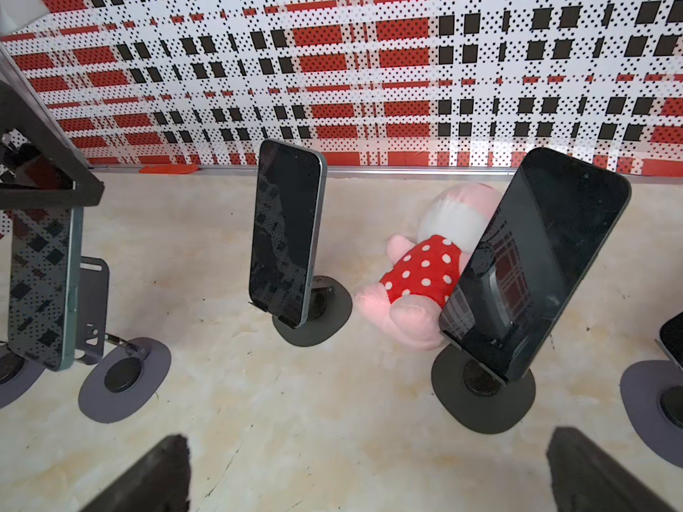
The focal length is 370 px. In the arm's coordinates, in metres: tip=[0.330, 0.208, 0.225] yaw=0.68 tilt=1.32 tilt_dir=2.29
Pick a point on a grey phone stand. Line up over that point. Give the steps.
Grey phone stand: at (94, 306)
Spot straight below the gripper: below the picture
Offset right in the picture ~ -0.247 m
Offset up in the picture ~ 0.170 m
Picture right, in the arm's axes = (cos(yaw), sin(yaw)) = (cos(0.68), sin(0.68)) = (0.778, 0.629)
Picture up, in the arm's axes = (-sin(yaw), cos(yaw)) = (-0.629, 0.778)
Move = offset right * picture right + offset up * picture up = -0.247 * (0.778, 0.629) + 0.170 * (-0.629, 0.778) = (-0.299, -0.023) m
Goal = tip + move = (0.330, 0.208) + (-0.299, -0.023) = (0.031, 0.185) m
Distance to move = sqrt((-0.299)**2 + (-0.023)**2) = 0.300 m
Lined up before the move (within 0.02 m)? 0.300 >= 0.02, so no
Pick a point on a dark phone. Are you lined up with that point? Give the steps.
Dark phone: at (43, 283)
Spot straight below the gripper: below the picture
Offset right in the picture ~ -0.243 m
Offset up in the picture ~ 0.149 m
Picture right, in the arm's axes = (cos(yaw), sin(yaw)) = (cos(0.68), sin(0.68)) = (0.778, 0.629)
Picture up, in the arm's axes = (-sin(yaw), cos(yaw)) = (-0.629, 0.778)
Move = offset right * picture right + offset up * picture up = -0.243 * (0.778, 0.629) + 0.149 * (-0.629, 0.778) = (-0.283, -0.037) m
Goal = tip + move = (0.330, 0.208) + (-0.283, -0.037) = (0.047, 0.171) m
Distance to move = sqrt((-0.283)**2 + (-0.037)**2) = 0.285 m
Lined up (within 0.02 m)? 0.285 >= 0.02, so no
